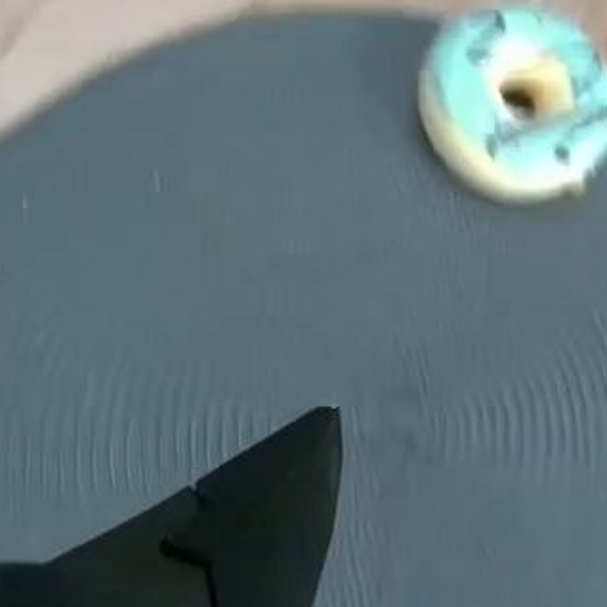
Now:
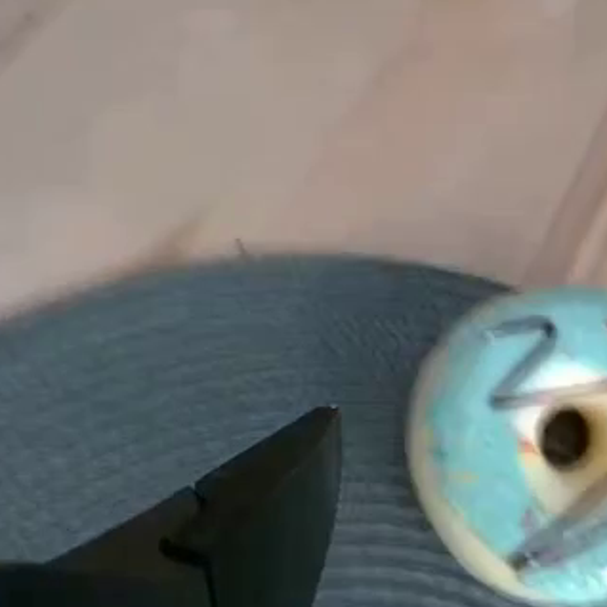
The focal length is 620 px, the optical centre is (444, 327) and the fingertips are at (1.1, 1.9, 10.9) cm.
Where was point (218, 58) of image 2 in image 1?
out of view
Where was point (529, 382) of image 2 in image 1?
[491, 46]
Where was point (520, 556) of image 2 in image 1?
[491, 138]
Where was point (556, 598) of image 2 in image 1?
[516, 169]
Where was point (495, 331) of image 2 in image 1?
[465, 17]
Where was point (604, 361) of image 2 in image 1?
[536, 36]
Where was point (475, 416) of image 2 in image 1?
[459, 64]
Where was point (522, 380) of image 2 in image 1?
[487, 43]
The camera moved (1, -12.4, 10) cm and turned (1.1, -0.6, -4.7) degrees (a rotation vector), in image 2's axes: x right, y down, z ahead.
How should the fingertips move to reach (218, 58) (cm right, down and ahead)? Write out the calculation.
Same point in image 1: out of view, so can't triangulate
Depth by eye: about 20.1 cm
Right of the camera = (x - centre x) * depth / focal length = (218 - 444) * 20.1 / 620 = -7.3 cm
Down from the camera = (y - centre y) * depth / focal length = (58 - 327) * 20.1 / 620 = -8.7 cm
Offset = (right, down, depth) - fingertips = (-7.3, -8.7, 20.1) - (1.1, 1.9, 10.9) = (-8.4, -10.6, 9.2) cm
Is that point where the fingertips would close? no
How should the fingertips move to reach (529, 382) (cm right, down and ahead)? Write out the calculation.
Same point in image 1: (491, 46)
Lens distortion: small
Corrected for the turn = (491, 46) rotated by (-1.1, 0.6, 4.7) degrees = (519, 65)
Disparity in y = 65 - 382 = -317 px
Pixels from centre = 65 - 327 = -262 px
Depth = (focal length * move down - pixels from centre * move ahead) / disparity = (620 * (-12.4) - (-262) * 10) / (-317) = (-7688 - (-2620)) / (-317) = -5068 / (-317) = 16.0 cm
Right of the camera = (x - centre x) * depth / focal length = (529 - 444) * 16.0 / 620 = 2.2 cm
Down from the camera = (y - centre y) * depth / focal length = (382 - 327) * 16.0 / 620 = 1.4 cm
Offset = (right, down, depth) - fingertips = (2.2, 1.4, 16.0) - (1.1, 1.9, 10.9) = (1.1, -0.5, 5.1) cm
Is that point where the fingertips would close? no
